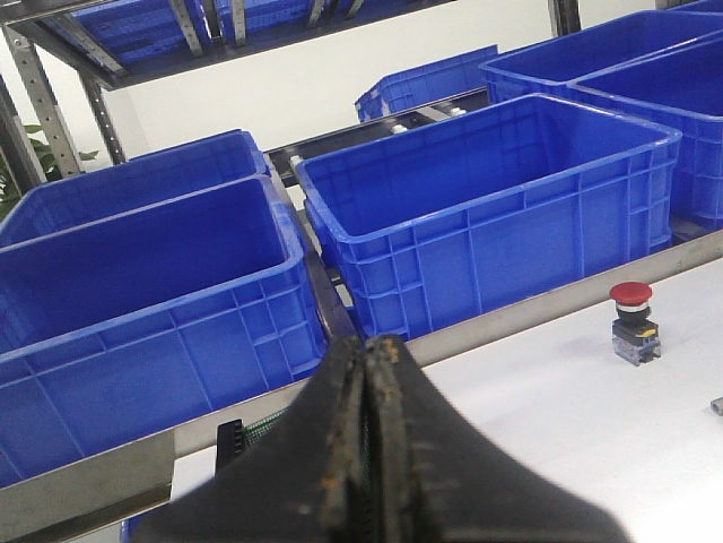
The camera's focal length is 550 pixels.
In this image, the depth of the spot at pixel <408, 87> is roughly 72.9 inches.
The Euclidean distance from the spot at pixel <634, 135> to the spot at pixel <59, 162> measures 55.8 inches.
Relative to the camera, the spot at pixel <554, 300> sits at a depth of 26.7 inches.
